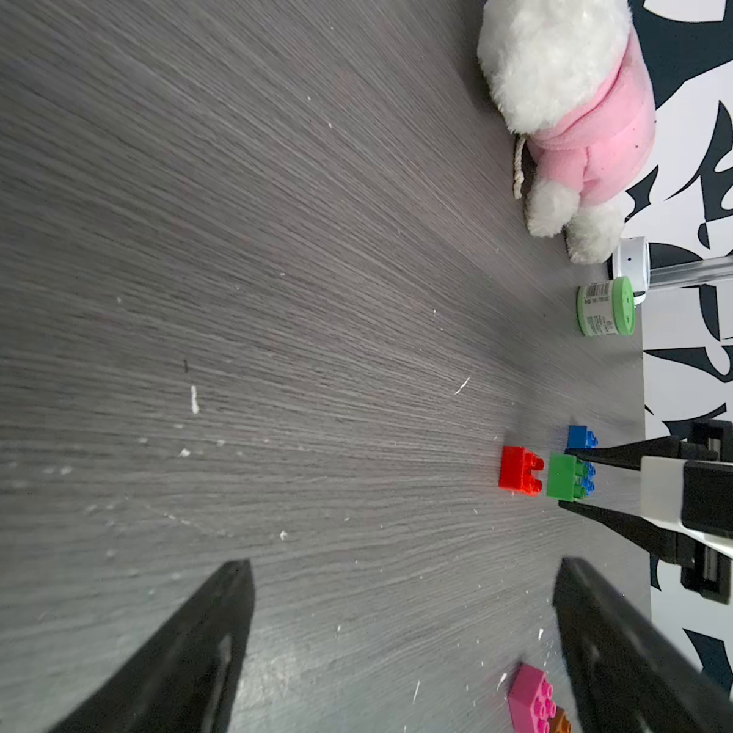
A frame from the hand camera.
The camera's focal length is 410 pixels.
Measured left/right from the fingertips, the pink square brick located at (530, 696) sits 4.0 in to the right.
Only counting the approach direction, the pink square brick located at (530, 696) is forward of the fingertip plane by 4.1 in.
